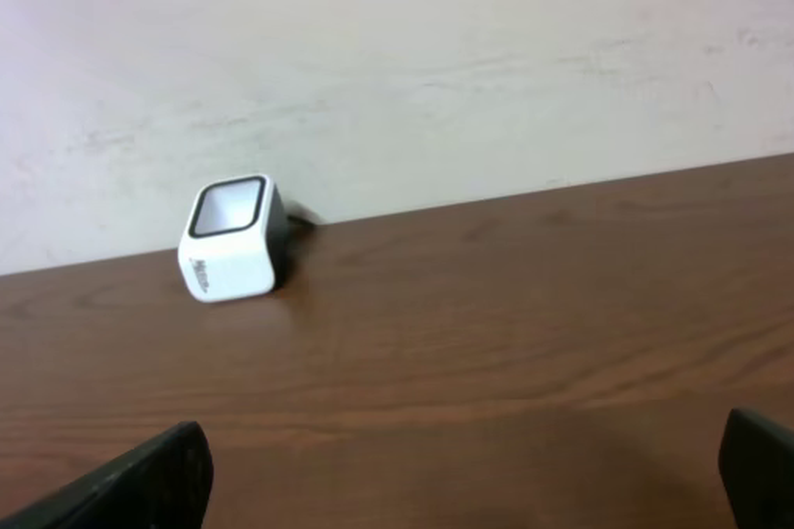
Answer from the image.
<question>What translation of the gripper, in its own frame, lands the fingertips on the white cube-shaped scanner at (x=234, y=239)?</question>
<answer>left by 20.7 cm, down by 9.1 cm and forward by 36.9 cm</answer>
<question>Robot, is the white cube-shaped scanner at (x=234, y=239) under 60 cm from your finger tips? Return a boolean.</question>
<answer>true</answer>
